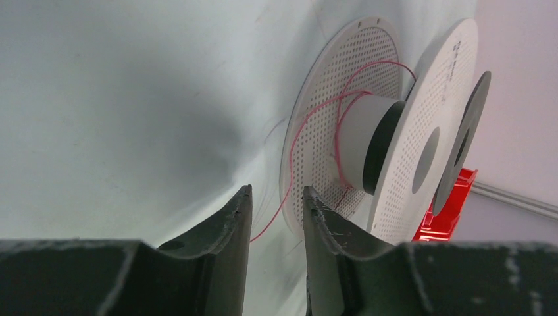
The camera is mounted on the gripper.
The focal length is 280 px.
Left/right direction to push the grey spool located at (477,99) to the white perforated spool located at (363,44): left.
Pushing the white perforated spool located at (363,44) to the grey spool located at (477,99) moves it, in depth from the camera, farther
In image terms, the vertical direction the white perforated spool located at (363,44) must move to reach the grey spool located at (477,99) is down.
